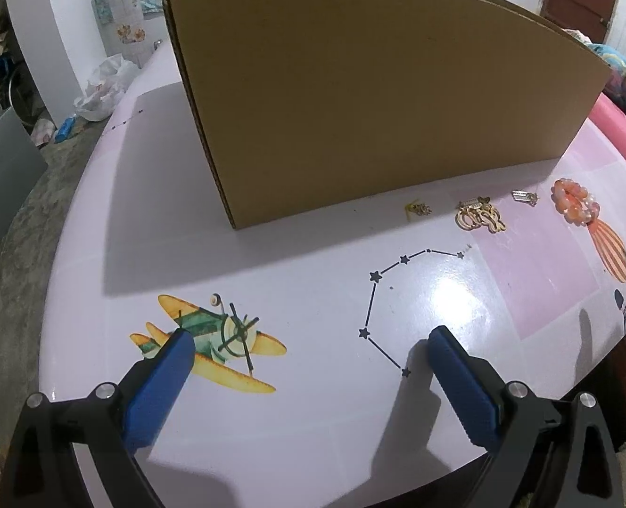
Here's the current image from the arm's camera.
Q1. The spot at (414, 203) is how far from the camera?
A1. 0.151 metres

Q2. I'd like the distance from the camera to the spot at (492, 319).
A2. 0.117 metres

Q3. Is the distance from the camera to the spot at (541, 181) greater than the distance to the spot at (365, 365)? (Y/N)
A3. Y

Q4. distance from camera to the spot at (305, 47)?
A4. 0.075 metres

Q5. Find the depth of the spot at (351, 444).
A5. 0.092 metres

